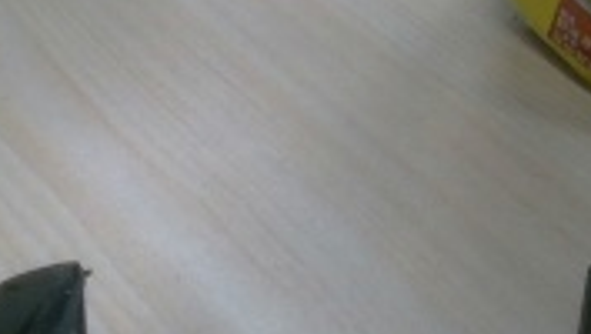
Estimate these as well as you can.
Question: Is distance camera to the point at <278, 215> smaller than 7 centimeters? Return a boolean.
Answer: false

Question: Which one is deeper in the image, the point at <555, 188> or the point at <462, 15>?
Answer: The point at <462, 15> is more distant.

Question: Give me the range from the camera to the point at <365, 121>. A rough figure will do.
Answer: Depth: 17 centimeters.

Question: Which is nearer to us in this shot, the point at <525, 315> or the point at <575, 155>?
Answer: The point at <525, 315> is closer.

